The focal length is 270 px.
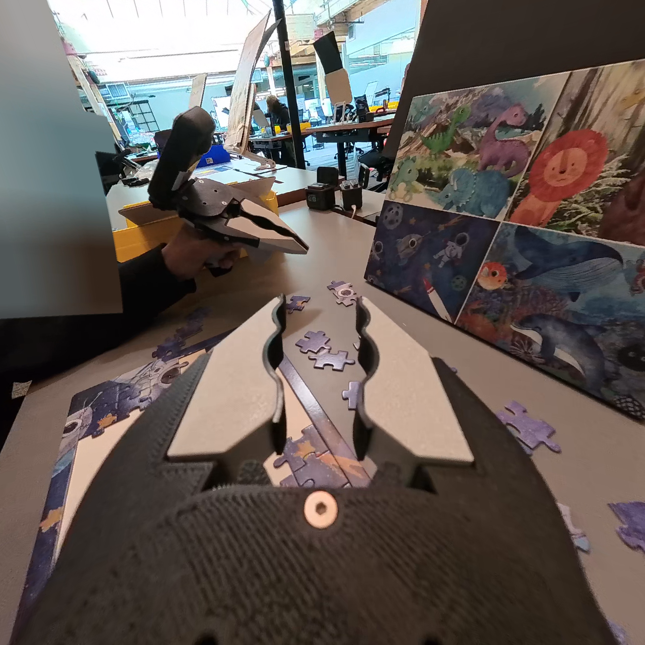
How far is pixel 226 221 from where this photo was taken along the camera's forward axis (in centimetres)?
31.8

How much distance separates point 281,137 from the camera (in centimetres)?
380.1

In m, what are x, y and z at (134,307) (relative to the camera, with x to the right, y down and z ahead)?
(-0.246, -0.019, 0.354)

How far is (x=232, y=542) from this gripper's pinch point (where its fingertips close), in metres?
0.120

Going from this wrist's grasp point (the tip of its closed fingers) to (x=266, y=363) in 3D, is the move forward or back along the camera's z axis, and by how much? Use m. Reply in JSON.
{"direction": "back", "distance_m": 0.063}

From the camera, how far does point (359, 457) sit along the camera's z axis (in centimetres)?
19.3

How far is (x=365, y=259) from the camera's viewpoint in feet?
1.506

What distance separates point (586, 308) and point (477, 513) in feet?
0.797

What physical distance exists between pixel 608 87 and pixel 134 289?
19.26 inches

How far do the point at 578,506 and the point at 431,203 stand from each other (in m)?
0.286

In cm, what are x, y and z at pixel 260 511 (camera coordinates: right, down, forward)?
(-1.1, 3.4, 4.9)

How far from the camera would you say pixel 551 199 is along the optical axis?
0.223 metres

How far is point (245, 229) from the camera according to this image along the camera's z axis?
32.1 centimetres

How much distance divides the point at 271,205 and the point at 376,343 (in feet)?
1.523

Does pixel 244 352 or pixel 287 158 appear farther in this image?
pixel 287 158

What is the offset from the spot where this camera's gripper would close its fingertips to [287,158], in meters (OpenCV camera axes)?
(-0.562, -2.619, 4.182)

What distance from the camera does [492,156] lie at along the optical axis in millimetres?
254

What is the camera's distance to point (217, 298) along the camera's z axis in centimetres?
42.1

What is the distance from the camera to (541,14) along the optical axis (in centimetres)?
23.8

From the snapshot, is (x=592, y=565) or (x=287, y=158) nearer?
(x=592, y=565)

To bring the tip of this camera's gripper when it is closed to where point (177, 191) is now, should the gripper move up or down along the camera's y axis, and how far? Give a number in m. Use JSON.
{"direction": "up", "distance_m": 0.135}

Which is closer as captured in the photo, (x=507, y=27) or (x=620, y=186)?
(x=620, y=186)

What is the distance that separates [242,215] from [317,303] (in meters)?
0.148

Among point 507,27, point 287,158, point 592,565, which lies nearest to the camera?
point 592,565

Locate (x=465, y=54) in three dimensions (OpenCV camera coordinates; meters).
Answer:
(0.154, -0.287, 0.290)

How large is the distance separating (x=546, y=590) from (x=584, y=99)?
0.308 metres

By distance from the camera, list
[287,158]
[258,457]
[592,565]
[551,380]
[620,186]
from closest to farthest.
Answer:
[258,457] → [592,565] → [620,186] → [551,380] → [287,158]
